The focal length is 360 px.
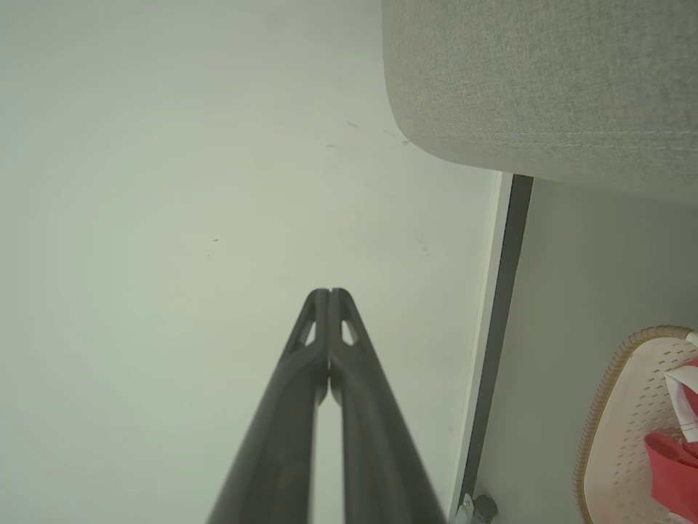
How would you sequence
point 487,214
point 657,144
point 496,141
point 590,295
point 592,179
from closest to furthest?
point 657,144
point 592,179
point 496,141
point 590,295
point 487,214

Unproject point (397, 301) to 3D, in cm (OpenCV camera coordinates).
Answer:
(10.0, 8.0, 71.9)

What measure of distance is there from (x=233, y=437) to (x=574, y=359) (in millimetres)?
718

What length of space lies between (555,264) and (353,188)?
39.2cm

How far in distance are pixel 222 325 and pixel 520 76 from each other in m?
0.64

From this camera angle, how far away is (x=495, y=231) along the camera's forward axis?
69.0 cm

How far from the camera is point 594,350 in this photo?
561mm

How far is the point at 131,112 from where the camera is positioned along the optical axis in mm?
539

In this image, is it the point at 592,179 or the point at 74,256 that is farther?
the point at 74,256

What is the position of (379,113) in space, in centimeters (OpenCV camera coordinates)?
(5.1, -24.1, 59.1)

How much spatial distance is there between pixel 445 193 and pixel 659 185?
489mm

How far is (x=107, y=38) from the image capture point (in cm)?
50.1

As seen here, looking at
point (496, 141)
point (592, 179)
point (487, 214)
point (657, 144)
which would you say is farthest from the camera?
point (487, 214)

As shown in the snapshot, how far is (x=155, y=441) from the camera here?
0.76m

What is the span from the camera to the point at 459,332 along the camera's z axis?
0.77m

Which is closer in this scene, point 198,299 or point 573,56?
point 573,56

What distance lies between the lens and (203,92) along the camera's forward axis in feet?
1.79

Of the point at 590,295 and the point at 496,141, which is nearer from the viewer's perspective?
the point at 496,141

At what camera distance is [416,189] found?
0.64 m

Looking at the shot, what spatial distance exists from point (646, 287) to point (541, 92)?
435 mm

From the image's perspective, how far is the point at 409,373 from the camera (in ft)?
2.59

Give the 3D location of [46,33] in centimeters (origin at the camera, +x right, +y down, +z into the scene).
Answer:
(-42.2, -31.9, 48.4)

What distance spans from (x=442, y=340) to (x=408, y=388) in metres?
0.14
